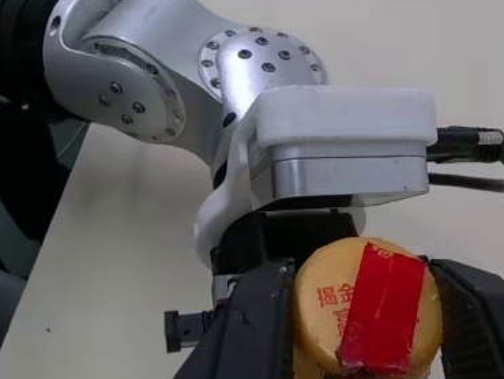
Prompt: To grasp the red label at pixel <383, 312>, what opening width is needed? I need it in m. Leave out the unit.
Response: 0.011

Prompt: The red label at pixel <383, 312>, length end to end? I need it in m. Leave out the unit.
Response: 0.021

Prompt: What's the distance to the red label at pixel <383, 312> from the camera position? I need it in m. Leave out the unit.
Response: 0.089

